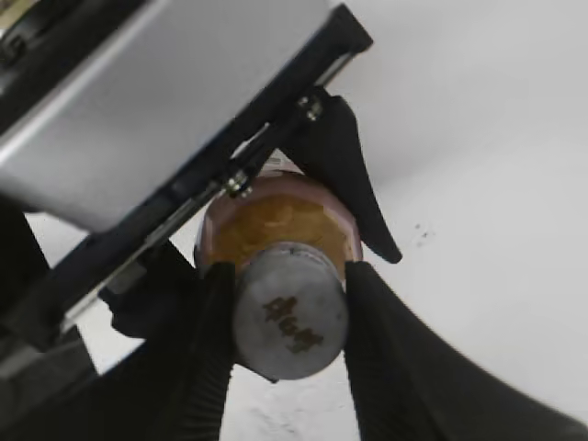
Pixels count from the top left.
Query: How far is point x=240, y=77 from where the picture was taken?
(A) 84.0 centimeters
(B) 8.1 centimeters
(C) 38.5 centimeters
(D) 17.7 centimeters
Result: B
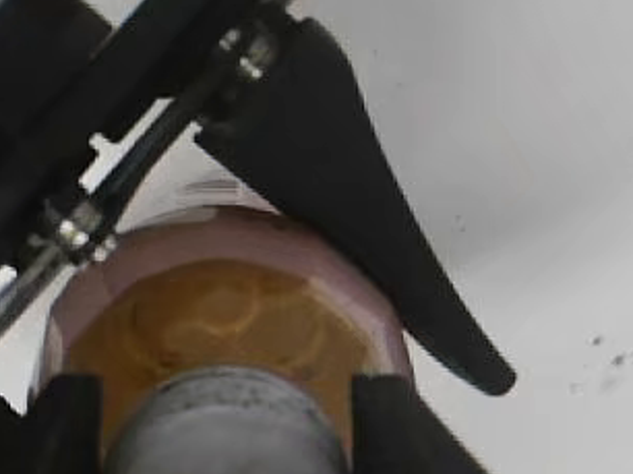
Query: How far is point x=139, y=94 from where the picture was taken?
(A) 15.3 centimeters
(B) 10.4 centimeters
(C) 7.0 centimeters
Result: A
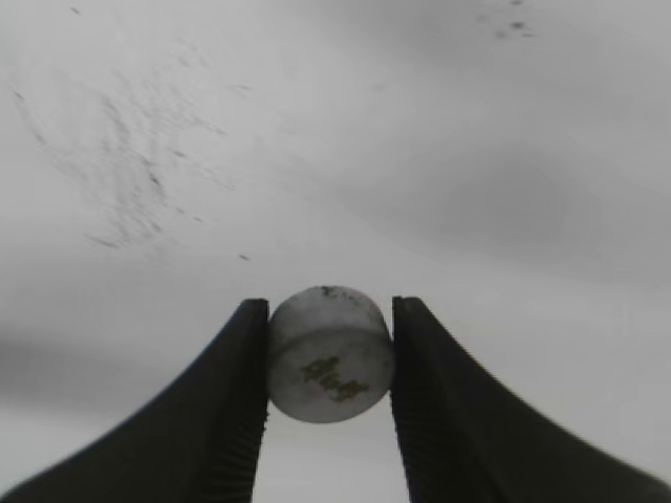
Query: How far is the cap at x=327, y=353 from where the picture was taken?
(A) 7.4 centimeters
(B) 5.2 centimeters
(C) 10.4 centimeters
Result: C
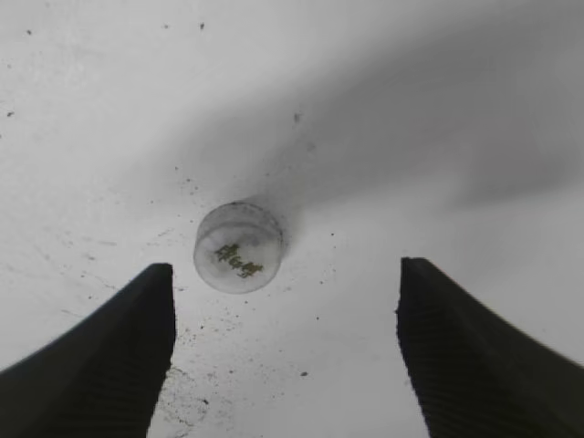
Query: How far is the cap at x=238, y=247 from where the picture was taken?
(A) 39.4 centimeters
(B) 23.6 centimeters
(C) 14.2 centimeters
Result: C
